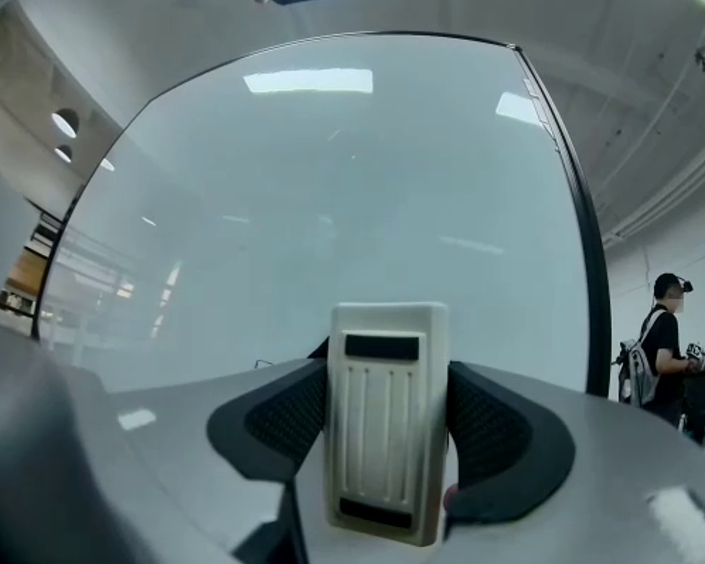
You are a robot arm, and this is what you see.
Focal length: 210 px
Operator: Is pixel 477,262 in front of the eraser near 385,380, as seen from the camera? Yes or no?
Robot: no
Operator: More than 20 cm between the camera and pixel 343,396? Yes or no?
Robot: no
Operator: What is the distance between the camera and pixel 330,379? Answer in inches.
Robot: about 3.6 in
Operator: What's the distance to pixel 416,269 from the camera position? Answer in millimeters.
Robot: about 146 mm
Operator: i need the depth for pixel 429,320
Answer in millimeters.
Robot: about 81 mm
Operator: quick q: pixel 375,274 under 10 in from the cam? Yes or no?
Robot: yes
